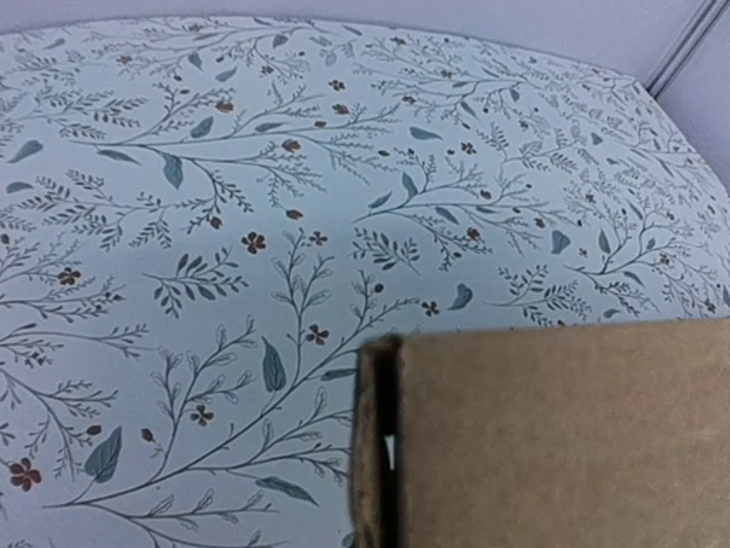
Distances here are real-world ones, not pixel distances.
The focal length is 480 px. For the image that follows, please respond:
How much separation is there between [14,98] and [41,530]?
0.36 m

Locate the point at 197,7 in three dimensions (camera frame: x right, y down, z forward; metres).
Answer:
(-0.193, -0.300, 0.472)

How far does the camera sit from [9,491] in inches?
7.68

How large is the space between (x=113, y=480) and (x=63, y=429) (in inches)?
1.62

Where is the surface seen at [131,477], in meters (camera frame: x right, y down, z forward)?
(-0.125, 0.106, 0.222)

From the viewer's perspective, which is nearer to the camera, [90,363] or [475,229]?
[90,363]

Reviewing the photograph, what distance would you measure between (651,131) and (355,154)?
0.51 m

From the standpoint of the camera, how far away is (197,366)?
0.878ft

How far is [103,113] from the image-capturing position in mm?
359

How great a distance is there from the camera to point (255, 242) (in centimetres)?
32.6

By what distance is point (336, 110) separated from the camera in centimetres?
43.0

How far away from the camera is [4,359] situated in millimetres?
233

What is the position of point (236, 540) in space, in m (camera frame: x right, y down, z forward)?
(-0.068, 0.137, 0.220)

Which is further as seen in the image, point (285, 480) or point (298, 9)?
point (298, 9)

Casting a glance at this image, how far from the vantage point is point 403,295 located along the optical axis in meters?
0.33

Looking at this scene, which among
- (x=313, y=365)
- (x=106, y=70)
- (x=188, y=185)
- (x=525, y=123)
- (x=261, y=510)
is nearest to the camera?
(x=261, y=510)

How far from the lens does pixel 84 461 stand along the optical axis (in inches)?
8.60

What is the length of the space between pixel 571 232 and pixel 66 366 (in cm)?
41.9

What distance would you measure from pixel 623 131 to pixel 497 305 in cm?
41.7

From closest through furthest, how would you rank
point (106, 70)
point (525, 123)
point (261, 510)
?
point (261, 510), point (106, 70), point (525, 123)

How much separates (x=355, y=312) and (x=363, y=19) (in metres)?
0.41

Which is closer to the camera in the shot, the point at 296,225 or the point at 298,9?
the point at 296,225

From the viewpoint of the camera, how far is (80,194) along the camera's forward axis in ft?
1.02
